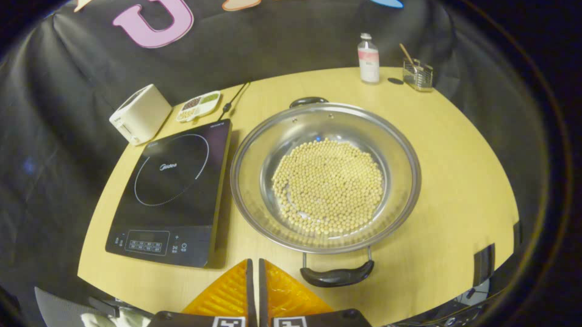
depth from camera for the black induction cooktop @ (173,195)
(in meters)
About 0.284 meters.
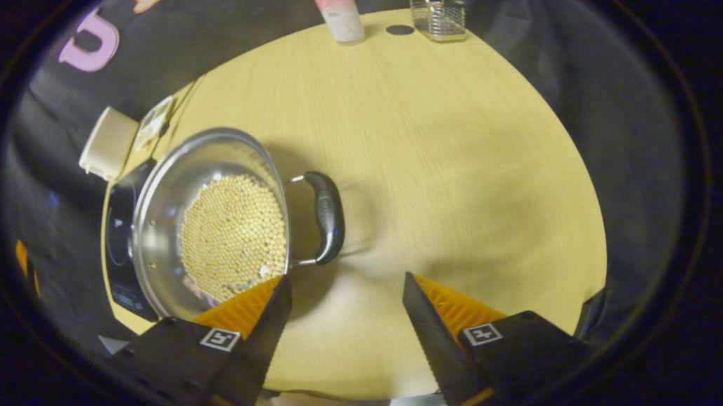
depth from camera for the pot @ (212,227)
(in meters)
About 0.255 meters.
